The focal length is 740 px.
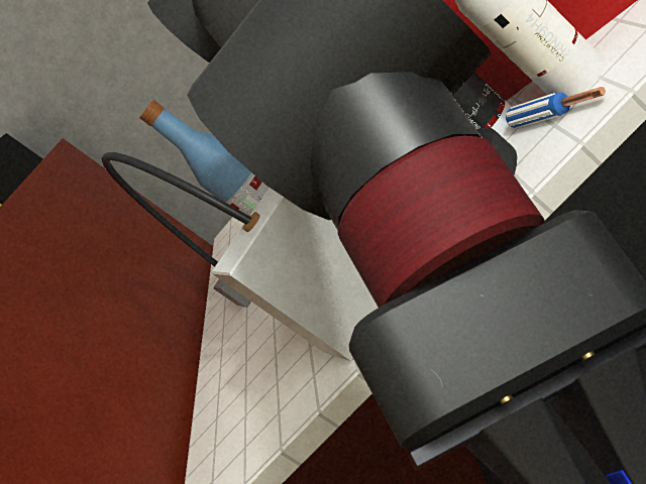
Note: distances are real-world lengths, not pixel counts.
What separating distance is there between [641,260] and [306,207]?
161.6cm

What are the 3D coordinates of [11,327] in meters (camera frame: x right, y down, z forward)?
(-0.398, 0.109, 0.947)

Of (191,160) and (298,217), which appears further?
(191,160)

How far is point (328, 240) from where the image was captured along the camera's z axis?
0.75 m

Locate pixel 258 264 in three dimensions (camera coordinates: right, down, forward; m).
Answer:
(-0.062, 0.022, 0.718)

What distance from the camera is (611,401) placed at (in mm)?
260

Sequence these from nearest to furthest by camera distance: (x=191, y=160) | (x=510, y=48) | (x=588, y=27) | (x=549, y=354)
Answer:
(x=549, y=354)
(x=510, y=48)
(x=588, y=27)
(x=191, y=160)

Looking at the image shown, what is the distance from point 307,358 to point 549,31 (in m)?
0.43

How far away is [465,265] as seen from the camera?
0.28 m

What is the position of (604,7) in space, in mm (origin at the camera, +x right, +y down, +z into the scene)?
(284, -237, 756)

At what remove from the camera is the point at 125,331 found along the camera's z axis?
44.51 inches

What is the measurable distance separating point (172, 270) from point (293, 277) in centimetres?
72.7

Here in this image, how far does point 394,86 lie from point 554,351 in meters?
0.12

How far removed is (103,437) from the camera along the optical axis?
0.91 meters

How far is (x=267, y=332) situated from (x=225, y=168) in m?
0.23

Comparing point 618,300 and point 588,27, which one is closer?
point 618,300

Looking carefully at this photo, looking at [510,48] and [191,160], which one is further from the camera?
[191,160]

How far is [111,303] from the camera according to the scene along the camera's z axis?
1.17 metres

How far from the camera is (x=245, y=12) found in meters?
0.38

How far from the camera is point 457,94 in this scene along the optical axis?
2.562 feet

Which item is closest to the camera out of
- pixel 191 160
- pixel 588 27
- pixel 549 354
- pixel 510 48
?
pixel 549 354

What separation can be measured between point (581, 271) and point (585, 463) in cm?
138.8

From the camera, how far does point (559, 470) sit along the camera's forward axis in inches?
10.05
